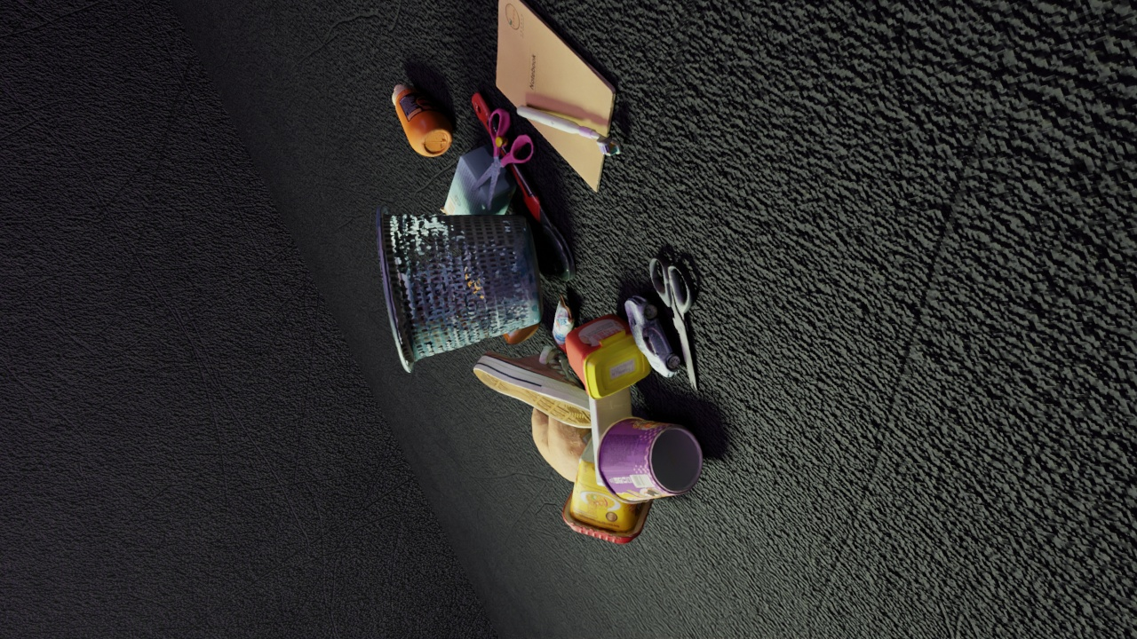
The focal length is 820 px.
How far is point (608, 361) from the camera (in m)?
0.964
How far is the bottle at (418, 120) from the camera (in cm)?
122.0
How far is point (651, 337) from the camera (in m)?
0.927
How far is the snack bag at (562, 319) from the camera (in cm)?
115.1
